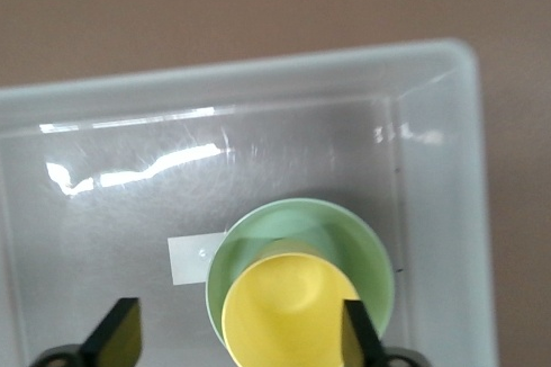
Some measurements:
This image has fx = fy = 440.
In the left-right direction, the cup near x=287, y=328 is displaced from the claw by 2.3 cm right.
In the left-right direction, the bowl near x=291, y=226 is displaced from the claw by 2.7 cm right.
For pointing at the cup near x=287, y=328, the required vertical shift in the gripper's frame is down.
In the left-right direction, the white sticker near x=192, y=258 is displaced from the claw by 4.5 cm left.
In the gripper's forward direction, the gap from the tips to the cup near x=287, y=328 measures 12.9 cm.
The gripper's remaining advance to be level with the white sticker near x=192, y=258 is 15.4 cm.
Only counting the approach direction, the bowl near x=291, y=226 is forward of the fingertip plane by 14.4 cm.
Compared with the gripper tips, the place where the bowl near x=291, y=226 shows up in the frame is higher.
